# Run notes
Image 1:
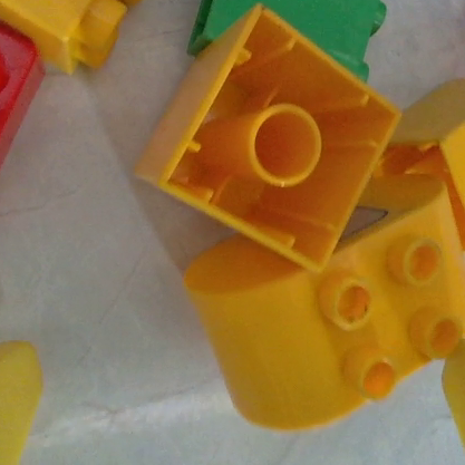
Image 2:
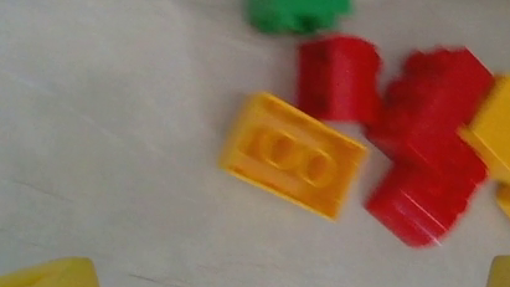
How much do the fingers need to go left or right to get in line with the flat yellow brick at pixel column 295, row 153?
right by 2 mm
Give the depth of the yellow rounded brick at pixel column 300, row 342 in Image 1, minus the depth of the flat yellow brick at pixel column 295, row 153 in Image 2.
-102 mm
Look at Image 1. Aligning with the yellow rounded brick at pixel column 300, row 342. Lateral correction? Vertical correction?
right by 11 mm and up by 14 mm
